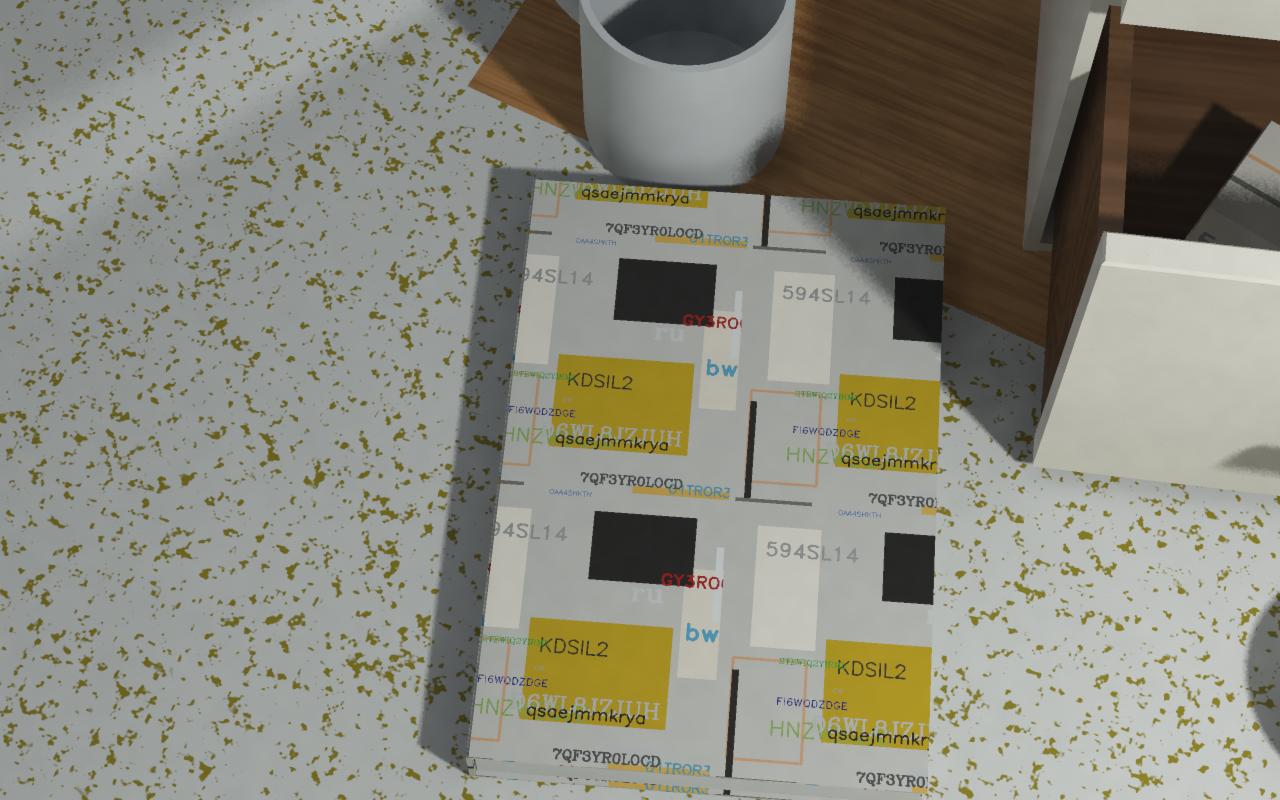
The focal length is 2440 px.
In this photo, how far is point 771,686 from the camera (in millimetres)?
824

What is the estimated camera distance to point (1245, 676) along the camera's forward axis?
84.7cm

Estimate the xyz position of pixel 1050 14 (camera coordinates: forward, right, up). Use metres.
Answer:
(0.921, 0.155, 0.146)

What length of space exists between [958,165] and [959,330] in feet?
0.235

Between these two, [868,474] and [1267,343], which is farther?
[868,474]

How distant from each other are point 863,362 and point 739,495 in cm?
6.9

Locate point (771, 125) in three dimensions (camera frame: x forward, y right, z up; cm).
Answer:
(91.5, 4.9, 10.3)

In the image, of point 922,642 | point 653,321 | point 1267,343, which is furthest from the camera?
point 653,321

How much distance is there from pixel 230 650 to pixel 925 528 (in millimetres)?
247

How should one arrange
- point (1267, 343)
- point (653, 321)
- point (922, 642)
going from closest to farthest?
1. point (1267, 343)
2. point (922, 642)
3. point (653, 321)

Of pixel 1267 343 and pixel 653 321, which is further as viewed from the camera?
pixel 653 321

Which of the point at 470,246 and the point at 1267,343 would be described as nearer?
the point at 1267,343

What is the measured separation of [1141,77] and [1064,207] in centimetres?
8.8

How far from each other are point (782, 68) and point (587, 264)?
0.101 metres

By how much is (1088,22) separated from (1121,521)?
0.188 metres

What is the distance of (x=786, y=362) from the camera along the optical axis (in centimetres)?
87.7

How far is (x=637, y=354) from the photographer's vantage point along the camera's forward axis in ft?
2.883

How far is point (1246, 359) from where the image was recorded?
0.781 metres

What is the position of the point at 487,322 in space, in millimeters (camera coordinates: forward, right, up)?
(909, -57, 29)

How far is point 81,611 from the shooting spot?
2.819 feet

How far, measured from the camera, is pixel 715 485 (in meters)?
0.856

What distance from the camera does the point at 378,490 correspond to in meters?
0.879

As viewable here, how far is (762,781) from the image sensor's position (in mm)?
817
